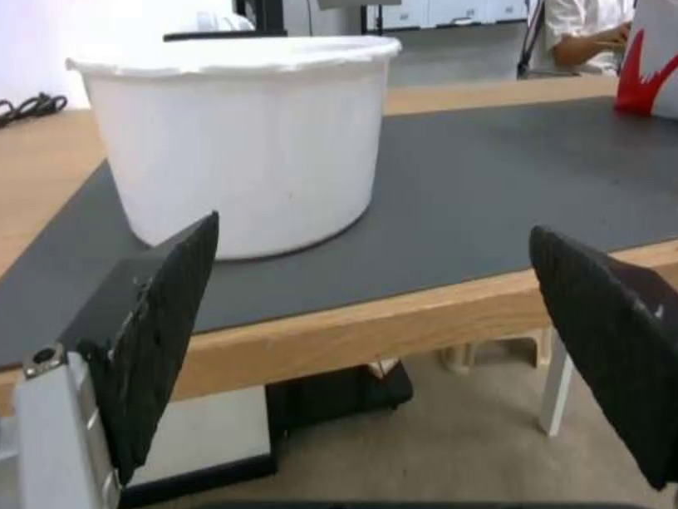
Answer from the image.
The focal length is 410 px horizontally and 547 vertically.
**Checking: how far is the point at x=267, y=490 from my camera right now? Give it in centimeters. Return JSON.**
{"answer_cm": 107.3}

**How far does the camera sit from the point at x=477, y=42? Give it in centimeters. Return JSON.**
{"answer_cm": 303.6}

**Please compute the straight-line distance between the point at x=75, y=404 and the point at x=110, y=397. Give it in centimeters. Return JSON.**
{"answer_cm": 0.9}

